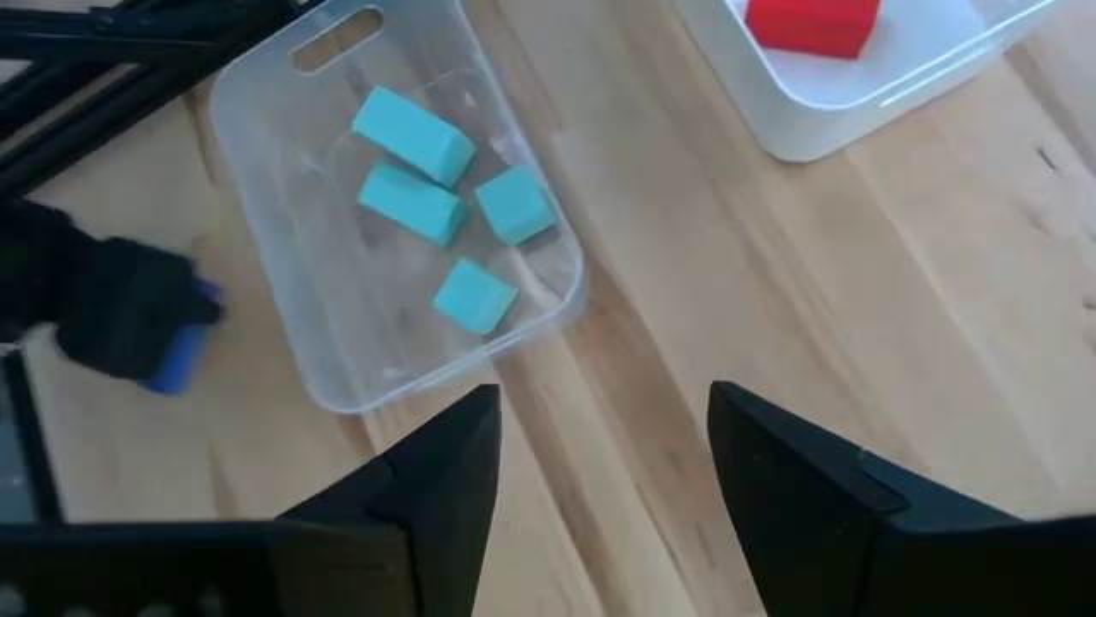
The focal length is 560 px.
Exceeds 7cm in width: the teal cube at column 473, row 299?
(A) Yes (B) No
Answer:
B
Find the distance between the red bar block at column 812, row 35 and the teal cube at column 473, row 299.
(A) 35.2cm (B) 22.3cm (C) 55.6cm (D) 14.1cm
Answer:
B
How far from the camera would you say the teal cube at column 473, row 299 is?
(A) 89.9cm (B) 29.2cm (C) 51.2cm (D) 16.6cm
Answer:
B
